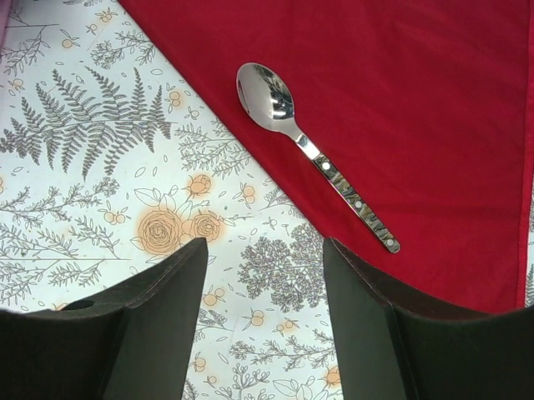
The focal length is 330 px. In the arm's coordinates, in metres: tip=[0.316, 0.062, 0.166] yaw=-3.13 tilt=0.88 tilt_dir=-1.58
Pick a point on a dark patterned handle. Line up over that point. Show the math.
Dark patterned handle: at (321, 162)
Spot straight below the gripper: (261, 225)
Gap right in the picture ≈ 0.054 m
Gap up in the picture ≈ 0.057 m
Picture right, in the arm's axes = (cos(yaw), sin(yaw)) = (cos(-3.13), sin(-3.13)) = (-1.000, -0.012)
Picture up, in the arm's axes = (-sin(yaw), cos(yaw)) = (0.012, -1.000)
Move = gap right × picture right + gap up × picture up = 0.054 × (-1.000, -0.012) + 0.057 × (0.012, -1.000) = (-0.053, -0.058) m
Target = tip + move = (0.316, 0.062) + (-0.053, -0.058) = (0.263, 0.004) m
Length of the move = √((-0.053)² + (-0.058)²) = 0.079 m
Lined up to begin with (within 0.02 m)? 0.079 ≥ 0.02, so no
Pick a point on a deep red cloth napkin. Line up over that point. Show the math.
Deep red cloth napkin: at (409, 89)
Spot straight below the gripper: (261, 225)
Gap right in the picture ≈ 0.136 m
Gap up in the picture ≈ 0.127 m
Picture right, in the arm's axes = (cos(yaw), sin(yaw)) = (cos(-3.13), sin(-3.13)) = (-1.000, -0.012)
Picture up, in the arm's axes = (-sin(yaw), cos(yaw)) = (0.012, -1.000)
Move = gap right × picture right + gap up × picture up = 0.136 × (-1.000, -0.012) + 0.127 × (0.012, -1.000) = (-0.134, -0.129) m
Target = tip + move = (0.316, 0.062) + (-0.134, -0.129) = (0.182, -0.067) m
Length of the move = √((-0.134)² + (-0.129)²) = 0.186 m
Lined up to begin with (within 0.02 m)? 0.186 ≥ 0.02, so no
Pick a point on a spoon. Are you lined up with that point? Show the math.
Spoon: at (264, 95)
Spot straight below the gripper: (261, 225)
Gap right in the picture ≈ 0.001 m
Gap up in the picture ≈ 0.113 m
Picture right, in the arm's axes = (cos(yaw), sin(yaw)) = (cos(-3.13), sin(-3.13)) = (-1.000, -0.012)
Picture up, in the arm's axes = (-sin(yaw), cos(yaw)) = (0.012, -1.000)
Move = gap right × picture right + gap up × picture up = 0.001 × (-1.000, -0.012) + 0.113 × (0.012, -1.000) = (0.000, -0.113) m
Target = tip + move = (0.316, 0.062) + (0.000, -0.113) = (0.316, -0.051) m
Length of the move = √(0.000² + (-0.113)²) = 0.113 m
Lined up (within 0.02 m)? 0.113 ≥ 0.02, so no
